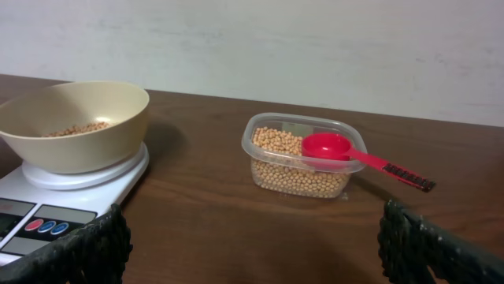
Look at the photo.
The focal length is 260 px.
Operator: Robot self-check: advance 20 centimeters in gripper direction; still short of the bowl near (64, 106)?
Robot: Yes.
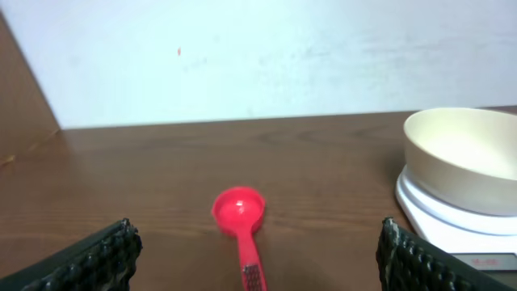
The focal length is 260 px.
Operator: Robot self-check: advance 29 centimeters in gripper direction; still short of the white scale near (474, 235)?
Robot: No.
